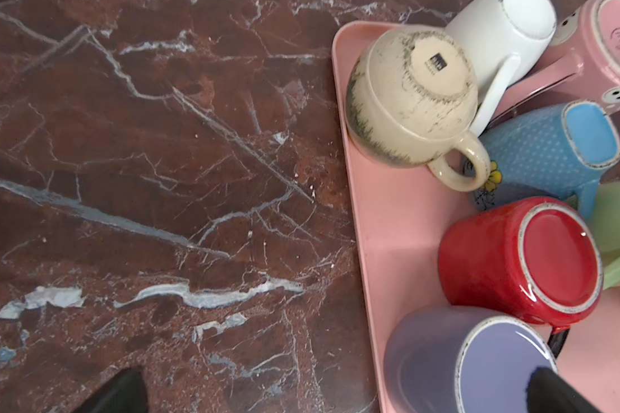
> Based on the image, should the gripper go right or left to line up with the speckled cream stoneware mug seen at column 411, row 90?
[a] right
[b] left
[a]
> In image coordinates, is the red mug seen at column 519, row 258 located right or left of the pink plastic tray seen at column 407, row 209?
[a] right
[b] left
[a]
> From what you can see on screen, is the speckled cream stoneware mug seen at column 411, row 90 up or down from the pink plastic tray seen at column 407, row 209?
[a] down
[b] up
[b]
